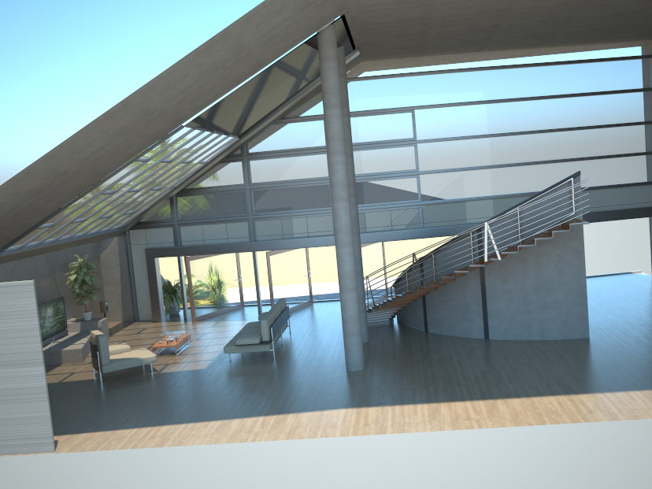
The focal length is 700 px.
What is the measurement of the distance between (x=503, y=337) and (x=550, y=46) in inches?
355

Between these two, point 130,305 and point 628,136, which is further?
point 130,305

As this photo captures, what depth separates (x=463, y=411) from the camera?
11311mm

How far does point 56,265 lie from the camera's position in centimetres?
1945

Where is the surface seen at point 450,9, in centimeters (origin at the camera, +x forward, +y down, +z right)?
(1399, -475, 251)

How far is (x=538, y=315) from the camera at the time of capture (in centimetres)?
1517

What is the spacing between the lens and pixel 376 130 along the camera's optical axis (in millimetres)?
19978

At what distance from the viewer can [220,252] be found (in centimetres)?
2073

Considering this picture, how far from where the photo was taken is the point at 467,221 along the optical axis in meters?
20.2

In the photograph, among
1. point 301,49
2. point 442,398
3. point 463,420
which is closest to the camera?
point 463,420

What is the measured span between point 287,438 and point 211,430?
1450mm

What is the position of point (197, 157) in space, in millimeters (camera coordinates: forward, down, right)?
(17943, -2216, -3285)

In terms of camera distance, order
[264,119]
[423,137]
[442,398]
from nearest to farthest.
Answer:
[442,398] < [264,119] < [423,137]

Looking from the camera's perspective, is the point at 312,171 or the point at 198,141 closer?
the point at 198,141

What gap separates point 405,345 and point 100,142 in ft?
26.3

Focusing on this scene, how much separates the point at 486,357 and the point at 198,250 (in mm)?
9889

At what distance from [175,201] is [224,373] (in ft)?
25.6

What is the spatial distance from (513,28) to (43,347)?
45.7 ft

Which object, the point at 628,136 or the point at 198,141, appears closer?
the point at 198,141

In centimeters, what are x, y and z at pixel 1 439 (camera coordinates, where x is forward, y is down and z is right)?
(1136, 311, -515)

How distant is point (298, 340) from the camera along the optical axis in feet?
57.1

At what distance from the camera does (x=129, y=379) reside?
1529 centimetres

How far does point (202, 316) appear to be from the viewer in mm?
21304
